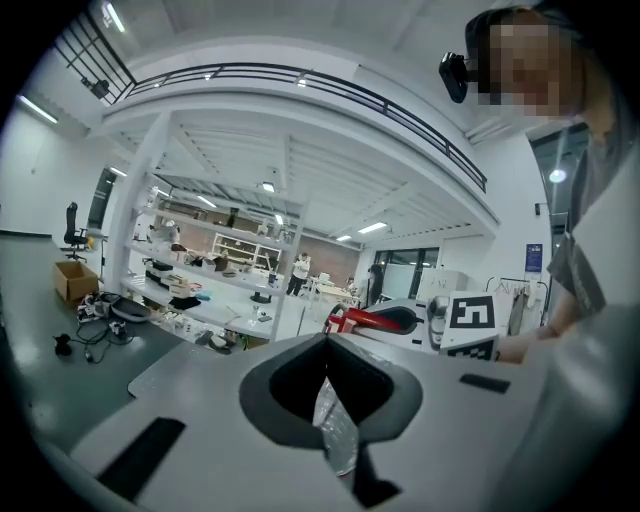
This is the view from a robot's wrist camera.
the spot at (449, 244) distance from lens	9.9 feet.
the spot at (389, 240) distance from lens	17.3 feet.
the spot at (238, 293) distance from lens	12.3 feet.
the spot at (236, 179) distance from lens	10.8 feet.
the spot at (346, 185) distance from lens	8.8 feet.
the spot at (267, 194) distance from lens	4.1 feet.
